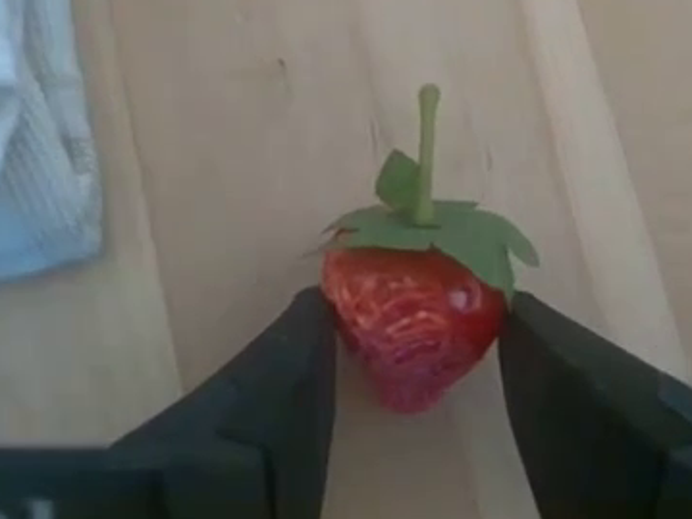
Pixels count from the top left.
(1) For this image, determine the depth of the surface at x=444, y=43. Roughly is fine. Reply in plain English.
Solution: The surface at x=444, y=43 sits 5 inches from the camera.
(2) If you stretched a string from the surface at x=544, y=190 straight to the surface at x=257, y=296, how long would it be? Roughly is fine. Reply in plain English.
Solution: distance from the surface at x=544, y=190 to the surface at x=257, y=296 is roughly 2 inches
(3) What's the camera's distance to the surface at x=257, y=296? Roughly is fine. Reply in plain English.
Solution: The surface at x=257, y=296 has a depth from the camera of 4 inches.
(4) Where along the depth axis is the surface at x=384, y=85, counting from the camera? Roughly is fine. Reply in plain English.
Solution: The camera depth at the surface at x=384, y=85 is 5 inches.
